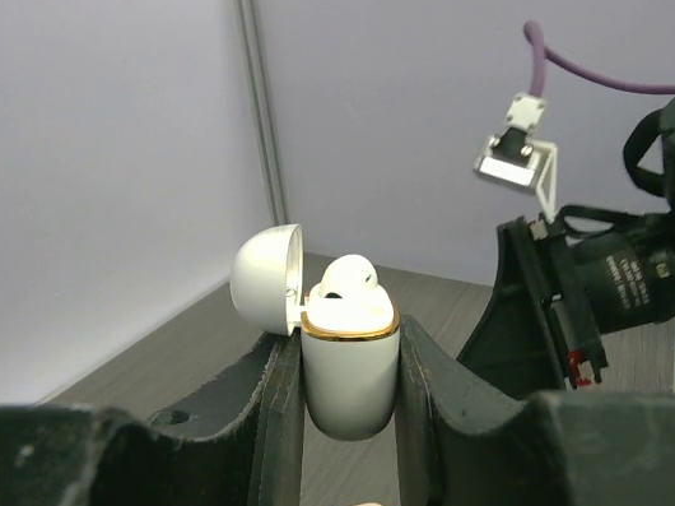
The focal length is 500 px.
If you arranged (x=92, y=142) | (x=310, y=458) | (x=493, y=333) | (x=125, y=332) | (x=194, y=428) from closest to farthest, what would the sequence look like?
(x=194, y=428), (x=493, y=333), (x=310, y=458), (x=92, y=142), (x=125, y=332)

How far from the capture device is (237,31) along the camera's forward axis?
0.895 meters

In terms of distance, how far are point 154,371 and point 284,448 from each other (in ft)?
2.195

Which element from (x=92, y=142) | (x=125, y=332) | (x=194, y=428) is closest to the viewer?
(x=194, y=428)

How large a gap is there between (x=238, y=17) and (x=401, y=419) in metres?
0.921

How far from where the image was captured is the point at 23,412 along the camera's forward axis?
0.115 feet

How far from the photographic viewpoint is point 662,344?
0.629m

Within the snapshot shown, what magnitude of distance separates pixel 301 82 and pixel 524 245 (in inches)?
28.24

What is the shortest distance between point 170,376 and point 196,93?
460mm

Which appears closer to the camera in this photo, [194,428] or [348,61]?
[194,428]

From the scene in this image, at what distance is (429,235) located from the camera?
0.880 m

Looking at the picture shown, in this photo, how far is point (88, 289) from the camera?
739 mm

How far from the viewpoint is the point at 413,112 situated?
2.649 ft

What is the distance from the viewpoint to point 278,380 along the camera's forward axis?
0.094m

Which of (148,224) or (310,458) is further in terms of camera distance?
(148,224)

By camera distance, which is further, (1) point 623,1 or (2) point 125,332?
(2) point 125,332

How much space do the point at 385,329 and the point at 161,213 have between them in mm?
778

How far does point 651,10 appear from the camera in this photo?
1.924ft

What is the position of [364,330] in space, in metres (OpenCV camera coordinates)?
(0.006, 0.017, 0.107)

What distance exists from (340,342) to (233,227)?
889 mm

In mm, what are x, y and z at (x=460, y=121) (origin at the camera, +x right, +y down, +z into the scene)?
(191, -203, 769)

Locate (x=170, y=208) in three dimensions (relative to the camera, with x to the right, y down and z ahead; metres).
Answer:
(-0.275, -0.073, 0.837)

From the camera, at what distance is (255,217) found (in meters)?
1.013
